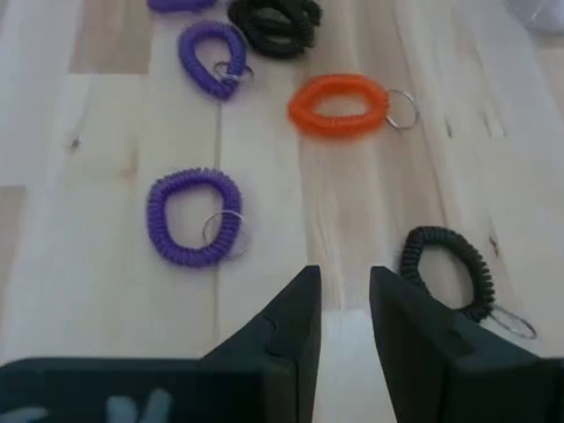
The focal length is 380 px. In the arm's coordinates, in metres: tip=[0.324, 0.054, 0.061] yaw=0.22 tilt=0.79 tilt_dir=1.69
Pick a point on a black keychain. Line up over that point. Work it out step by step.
Black keychain: pixel (450, 270)
Spot straight below the gripper: (316, 321)
Error right in the image ≈ 0.069 m
Error up in the image ≈ 0.026 m
Image right, in the arm's axes = (cos(yaw), sin(yaw)) = (cos(0.22), sin(0.22)) = (0.976, 0.218)
Image up, in the arm's axes = (-sin(yaw), cos(yaw)) = (-0.218, 0.976)
Move = error right * image right + error up * image up = 0.069 * (0.976, 0.218) + 0.026 * (-0.218, 0.976) = (0.062, 0.040) m
Target = tip + move = (0.324, 0.054) + (0.062, 0.040) = (0.386, 0.094) m
Length of the move = sqrt(0.062^2 + 0.040^2) = 0.074 m
Lined up to begin with (within 0.02 m)? 0.074 >= 0.02, so no
